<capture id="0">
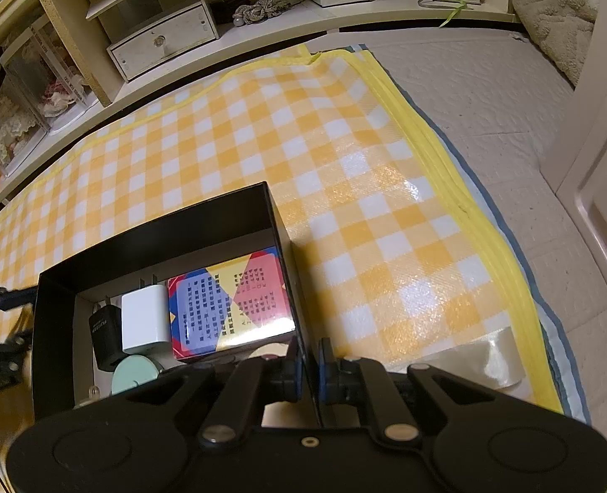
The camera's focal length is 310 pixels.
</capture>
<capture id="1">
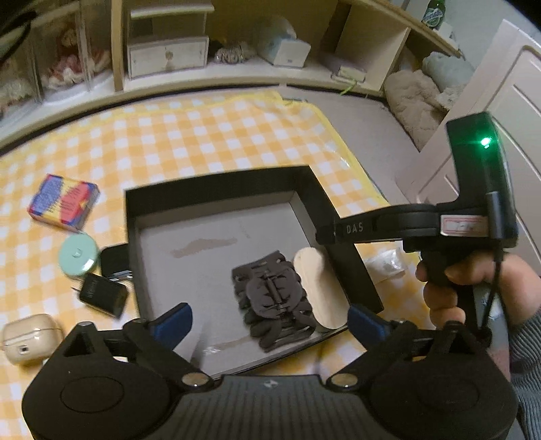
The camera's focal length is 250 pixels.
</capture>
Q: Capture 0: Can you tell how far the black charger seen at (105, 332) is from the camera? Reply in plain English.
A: About 7.7 inches from the camera.
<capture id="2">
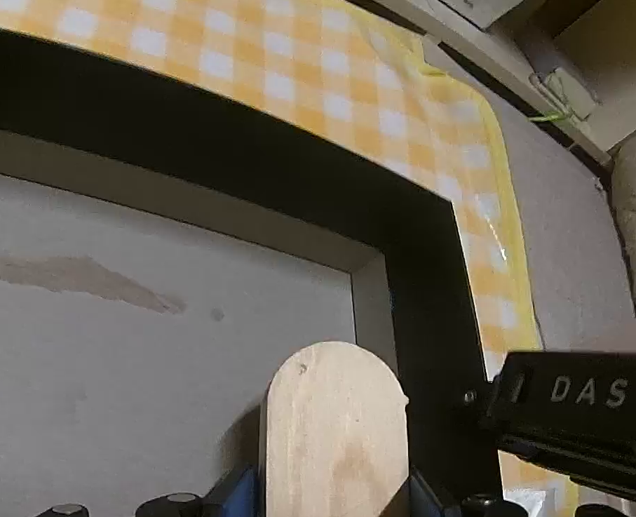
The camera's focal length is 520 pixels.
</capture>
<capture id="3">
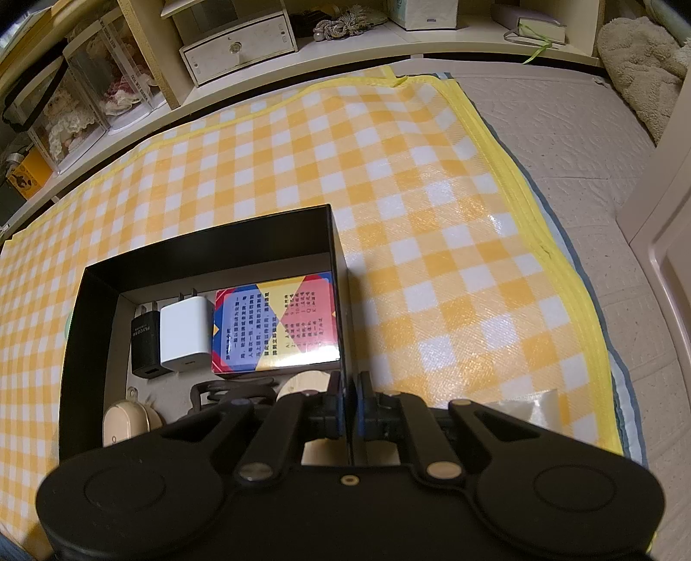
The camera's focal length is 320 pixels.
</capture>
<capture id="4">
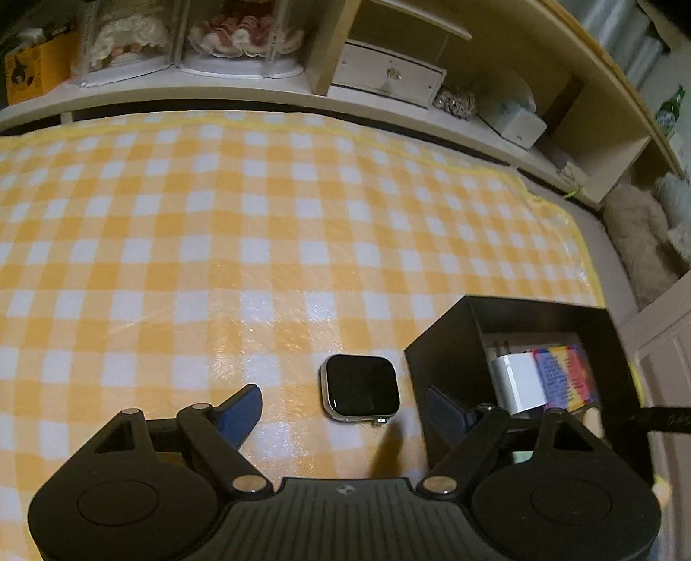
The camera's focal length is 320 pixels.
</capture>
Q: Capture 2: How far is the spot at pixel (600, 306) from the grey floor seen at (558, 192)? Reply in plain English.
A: I'd say 5.3 inches.
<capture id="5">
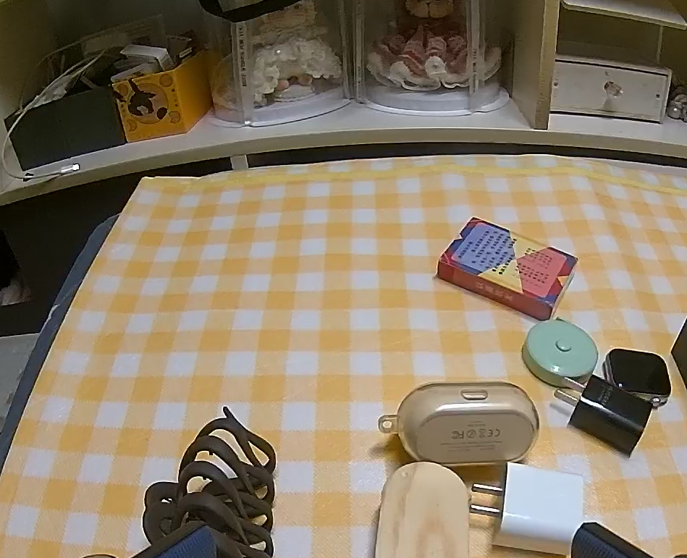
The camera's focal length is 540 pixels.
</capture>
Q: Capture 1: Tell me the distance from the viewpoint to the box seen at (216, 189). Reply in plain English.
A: Close to 9.8 inches.
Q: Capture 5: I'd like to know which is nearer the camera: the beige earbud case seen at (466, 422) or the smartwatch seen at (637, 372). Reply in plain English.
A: The beige earbud case is nearer the lens.
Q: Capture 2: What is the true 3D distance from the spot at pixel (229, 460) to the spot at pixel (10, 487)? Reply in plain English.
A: That's roughly 3.1 inches.
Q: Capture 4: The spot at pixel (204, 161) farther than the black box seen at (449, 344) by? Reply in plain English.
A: by 2.1 inches
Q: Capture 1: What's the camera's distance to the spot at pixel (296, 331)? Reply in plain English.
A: It's about 8.6 inches away.
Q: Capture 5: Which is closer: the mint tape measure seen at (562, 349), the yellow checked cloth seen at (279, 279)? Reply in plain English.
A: I'd say the mint tape measure.
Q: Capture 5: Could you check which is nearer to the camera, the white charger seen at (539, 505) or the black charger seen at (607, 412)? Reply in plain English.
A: The white charger is nearer the lens.
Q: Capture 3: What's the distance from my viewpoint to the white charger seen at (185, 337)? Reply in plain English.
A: 7.5 inches or so.
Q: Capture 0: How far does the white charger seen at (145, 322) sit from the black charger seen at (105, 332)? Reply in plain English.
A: Just about 1.8 inches.
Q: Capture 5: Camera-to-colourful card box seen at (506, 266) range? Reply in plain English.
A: Around 14.6 inches.
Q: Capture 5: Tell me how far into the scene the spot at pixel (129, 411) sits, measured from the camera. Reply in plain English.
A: It's about 12.0 inches away.
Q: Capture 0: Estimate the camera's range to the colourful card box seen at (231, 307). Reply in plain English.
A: Somewhere near 7.4 inches.
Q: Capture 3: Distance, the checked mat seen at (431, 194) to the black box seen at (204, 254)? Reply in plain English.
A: It's about 6.6 inches.
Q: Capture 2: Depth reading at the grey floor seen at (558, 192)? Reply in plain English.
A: Maybe 20.9 inches.
